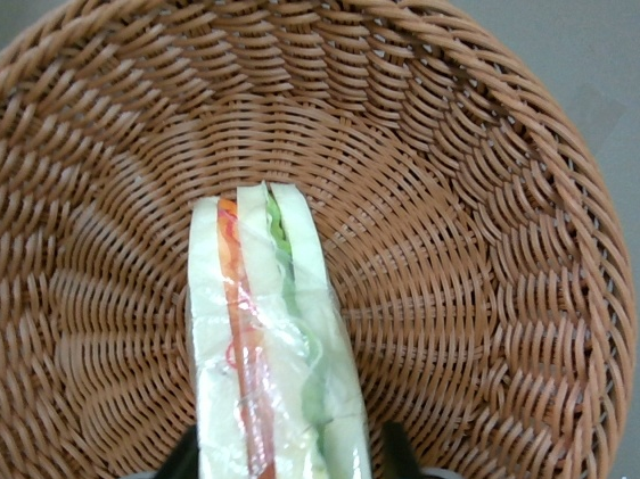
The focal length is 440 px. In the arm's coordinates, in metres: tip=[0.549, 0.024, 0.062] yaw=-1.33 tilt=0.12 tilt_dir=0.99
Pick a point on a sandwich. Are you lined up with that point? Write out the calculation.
Sandwich: at (270, 364)
Where the gripper would land: (291, 420)
Offset right in the picture ≈ -0.001 m
Offset up in the picture ≈ 0.029 m
Picture right, in the arm's axes = (cos(yaw), sin(yaw)) = (cos(-1.33), sin(-1.33)) = (0.238, -0.971)
Picture up, in the arm's axes = (-sin(yaw), cos(yaw)) = (0.971, 0.238)
Move = offset right × picture right + offset up × picture up = -0.001 × (0.238, -0.971) + 0.029 × (0.971, 0.238) = (0.028, 0.008) m
Goal = tip + move = (0.549, 0.024) + (0.028, 0.008) = (0.577, 0.032) m
Length of the move = √(0.028² + 0.008²) = 0.029 m
Lined up (within 0.02 m)? 0.029 ≥ 0.02, so no
